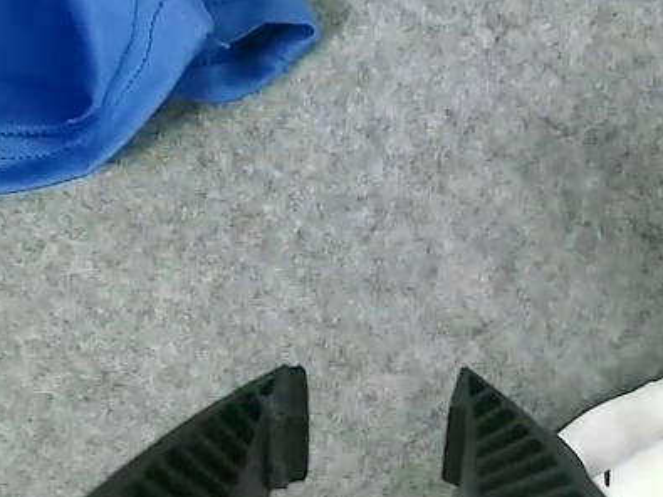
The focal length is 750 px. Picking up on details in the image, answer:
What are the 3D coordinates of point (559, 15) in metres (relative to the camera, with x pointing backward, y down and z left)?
(-0.238, -0.073, -0.072)

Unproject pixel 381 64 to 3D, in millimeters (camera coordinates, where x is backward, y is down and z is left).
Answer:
(-238, -58, -16)

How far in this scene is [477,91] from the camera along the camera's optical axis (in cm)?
24.2

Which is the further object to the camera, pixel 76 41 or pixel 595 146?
pixel 595 146

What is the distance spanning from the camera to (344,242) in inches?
9.85

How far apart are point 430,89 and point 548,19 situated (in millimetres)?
43

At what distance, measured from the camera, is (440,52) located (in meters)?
0.24

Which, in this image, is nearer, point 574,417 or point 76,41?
point 76,41

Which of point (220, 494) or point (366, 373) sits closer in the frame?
point (220, 494)

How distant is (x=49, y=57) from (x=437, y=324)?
5.74 inches

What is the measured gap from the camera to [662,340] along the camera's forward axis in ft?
0.86

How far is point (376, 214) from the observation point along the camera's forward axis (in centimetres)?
24.8

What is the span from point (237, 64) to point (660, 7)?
5.29 inches

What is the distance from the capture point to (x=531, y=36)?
239mm

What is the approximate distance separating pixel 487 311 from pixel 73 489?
0.16m

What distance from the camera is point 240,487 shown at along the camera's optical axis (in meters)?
0.10

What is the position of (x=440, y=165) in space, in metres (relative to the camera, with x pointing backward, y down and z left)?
(-0.246, -0.027, -0.036)

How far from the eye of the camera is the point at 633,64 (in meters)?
0.24

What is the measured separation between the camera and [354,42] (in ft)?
0.78

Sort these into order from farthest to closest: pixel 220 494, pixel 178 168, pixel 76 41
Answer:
pixel 178 168 > pixel 76 41 > pixel 220 494

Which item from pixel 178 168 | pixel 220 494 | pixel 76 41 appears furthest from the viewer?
pixel 178 168

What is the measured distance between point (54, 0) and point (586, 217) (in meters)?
0.18
